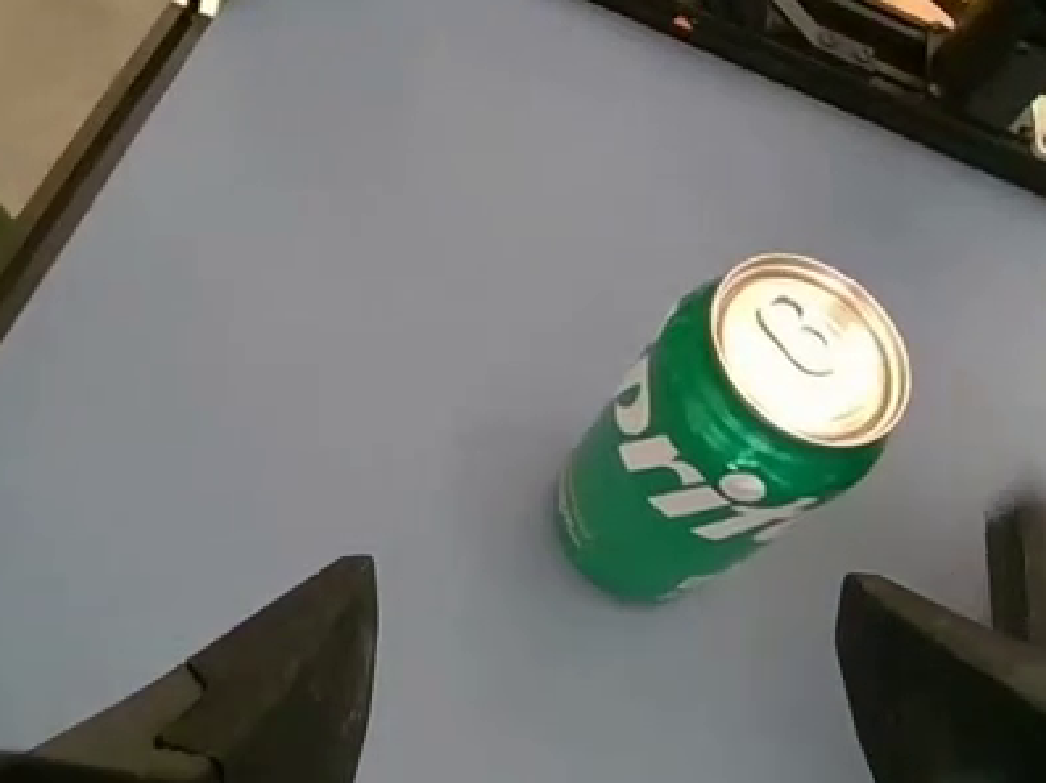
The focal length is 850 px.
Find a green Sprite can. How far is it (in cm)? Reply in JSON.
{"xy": [744, 428], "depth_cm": 20.2}
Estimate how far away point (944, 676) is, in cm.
8.1
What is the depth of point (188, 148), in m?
0.33
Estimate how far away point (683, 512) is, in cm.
23.1
